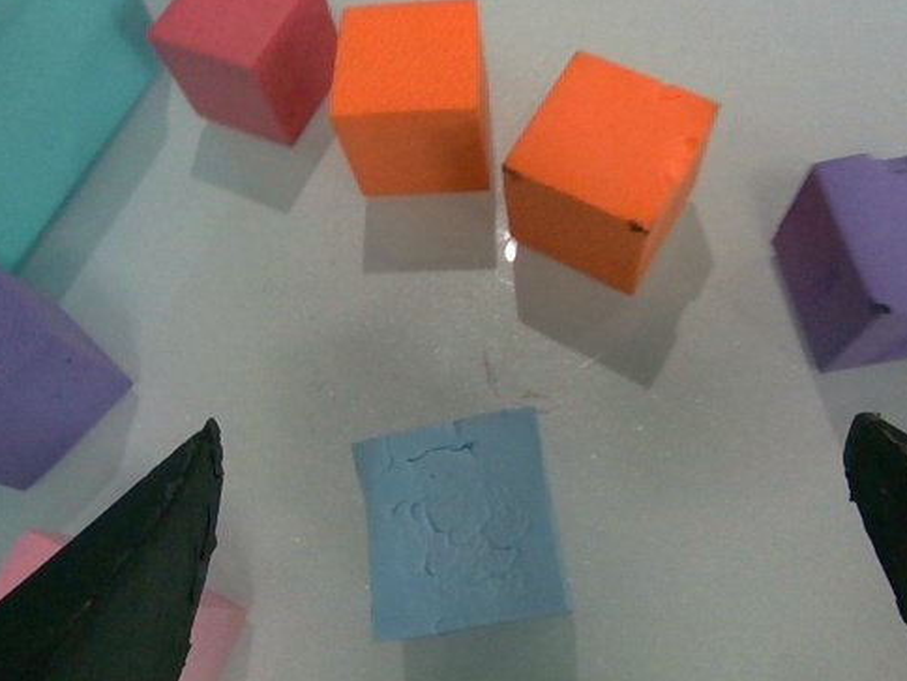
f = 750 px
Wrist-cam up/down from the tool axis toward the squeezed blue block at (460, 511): down
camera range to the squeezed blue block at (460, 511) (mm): 226
